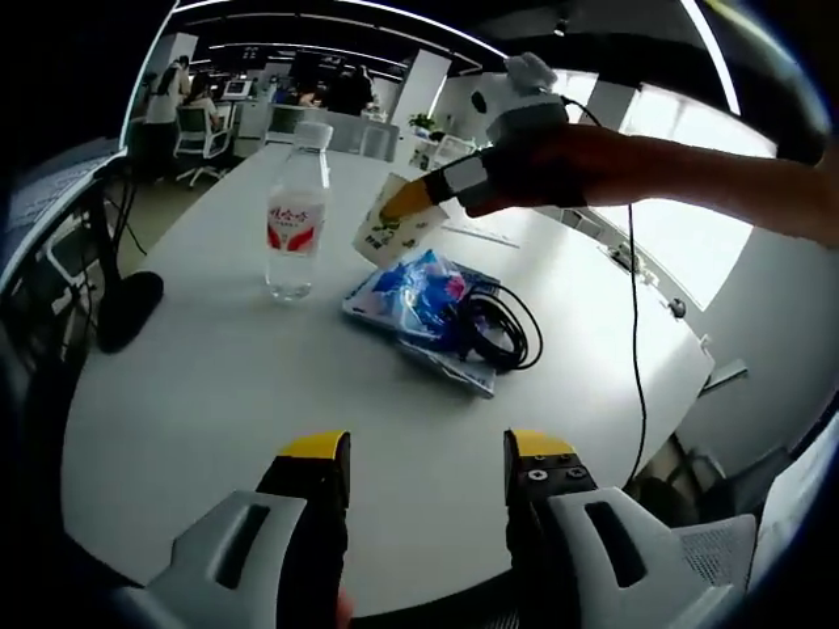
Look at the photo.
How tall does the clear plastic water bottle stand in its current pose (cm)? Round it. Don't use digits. seventeen centimetres
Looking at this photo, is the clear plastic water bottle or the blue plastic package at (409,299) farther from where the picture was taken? the blue plastic package
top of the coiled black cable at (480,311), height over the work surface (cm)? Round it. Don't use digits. four centimetres
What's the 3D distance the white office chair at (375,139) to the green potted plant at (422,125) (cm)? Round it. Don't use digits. two hundred eighty-two centimetres
